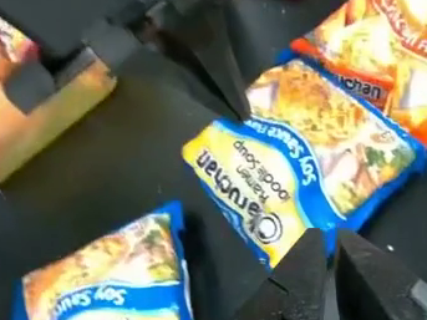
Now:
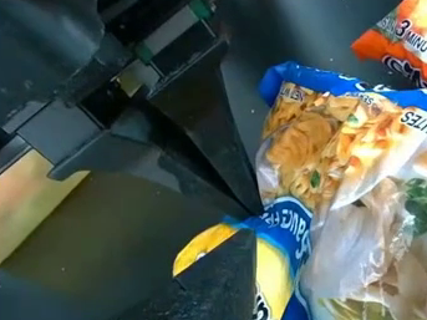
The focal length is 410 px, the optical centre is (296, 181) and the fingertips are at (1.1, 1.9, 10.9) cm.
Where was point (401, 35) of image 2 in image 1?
[316, 43]
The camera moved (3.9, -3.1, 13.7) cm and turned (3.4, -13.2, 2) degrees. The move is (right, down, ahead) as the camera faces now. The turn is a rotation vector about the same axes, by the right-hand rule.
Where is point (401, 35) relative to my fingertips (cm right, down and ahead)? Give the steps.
Same point in image 1: (316, 43)
Lens distortion: small
Corrected for the turn = (316, 43) rotated by (-3.4, 13.2, -2) degrees = (408, 63)
Disparity in y = 63 - 35 = 28 px
Pixels from centre = 63 - 181 = -118 px
Depth = (focal length * move down - pixels from centre * move ahead) / disparity = (410 * (-3.1) - (-118) * 13.7) / 28 = (-1271 - (-1616.6)) / 28 = 345.6 / 28 = 12.3 cm
Right of the camera = (x - centre x) * depth / focal length = (401 - 296) * 12.3 / 410 = 3.1 cm
Down from the camera = (y - centre y) * depth / focal length = (35 - 181) * 12.3 / 410 = -4.4 cm
Offset = (right, down, depth) - fingertips = (3.1, -4.4, 12.3) - (1.1, 1.9, 10.9) = (2.0, -6.3, 1.4) cm
Between the fingers? no
